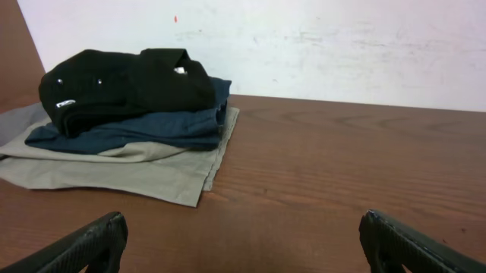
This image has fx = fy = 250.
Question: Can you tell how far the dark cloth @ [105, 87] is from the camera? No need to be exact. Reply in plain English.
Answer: Measured from the camera, the dark cloth @ [105, 87] is 34 centimeters away.

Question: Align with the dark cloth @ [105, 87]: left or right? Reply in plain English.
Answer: The dark cloth @ [105, 87] is positioned to the gripper's left.

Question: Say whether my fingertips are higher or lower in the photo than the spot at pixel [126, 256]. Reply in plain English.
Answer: The fingertips are higher in the photo.

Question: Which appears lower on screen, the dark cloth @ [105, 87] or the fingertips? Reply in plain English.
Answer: In the photo, the fingertips appear lower than the dark cloth @ [105, 87].

